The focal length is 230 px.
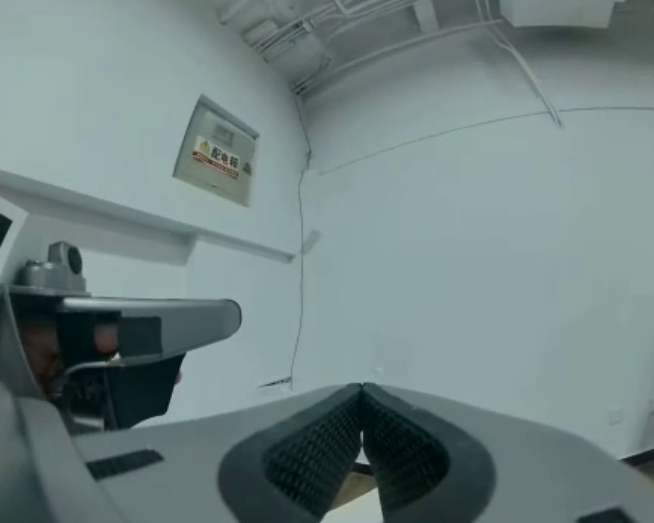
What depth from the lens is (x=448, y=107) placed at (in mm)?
1136

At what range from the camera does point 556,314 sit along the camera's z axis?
691 millimetres

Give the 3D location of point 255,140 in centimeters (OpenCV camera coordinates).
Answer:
(-45.7, -74.8, 134.1)

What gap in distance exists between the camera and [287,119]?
157.6 cm

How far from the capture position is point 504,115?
3.085 feet

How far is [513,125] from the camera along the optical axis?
907mm

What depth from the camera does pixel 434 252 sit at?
1.069 m

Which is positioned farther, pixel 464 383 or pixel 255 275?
pixel 255 275

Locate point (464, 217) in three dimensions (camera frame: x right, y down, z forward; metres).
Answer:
(0.683, -0.231, 1.007)

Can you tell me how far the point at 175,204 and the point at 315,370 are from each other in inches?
46.45

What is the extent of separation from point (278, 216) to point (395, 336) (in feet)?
3.171

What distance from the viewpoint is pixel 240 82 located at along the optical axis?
1.219 m

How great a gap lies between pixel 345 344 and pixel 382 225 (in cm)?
72.1

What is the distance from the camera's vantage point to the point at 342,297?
1.329 meters

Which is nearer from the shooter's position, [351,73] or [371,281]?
[371,281]

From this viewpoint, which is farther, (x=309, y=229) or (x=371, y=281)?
(x=309, y=229)

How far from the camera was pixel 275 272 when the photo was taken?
1363mm

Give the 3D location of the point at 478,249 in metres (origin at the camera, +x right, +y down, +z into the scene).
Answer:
(0.722, -0.068, 0.948)

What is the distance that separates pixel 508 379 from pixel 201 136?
6.203 ft

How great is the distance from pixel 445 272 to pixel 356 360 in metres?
0.694

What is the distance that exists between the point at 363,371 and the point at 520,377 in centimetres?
81.0

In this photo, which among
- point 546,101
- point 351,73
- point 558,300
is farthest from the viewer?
point 351,73

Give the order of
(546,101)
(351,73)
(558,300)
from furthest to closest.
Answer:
(351,73) → (546,101) → (558,300)
